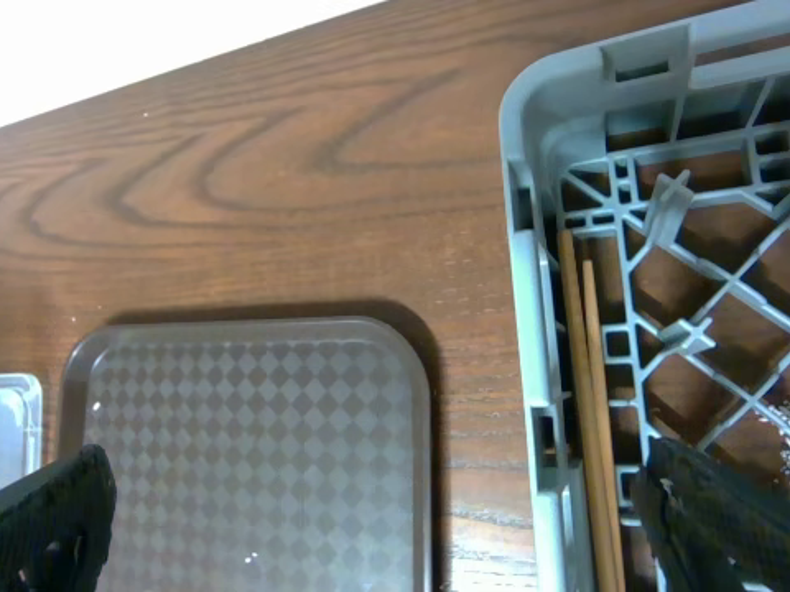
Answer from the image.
Input: Is the wooden stick seen at column 566, row 257 found on the right side of the jaws from the camera's view? Return JSON.
Output: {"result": true}
Input: fingertips to the wooden stick seen at column 566, row 257, forward component along the gripper's pointing direction only? Give it in m. Return JSON.
Output: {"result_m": 0.184}
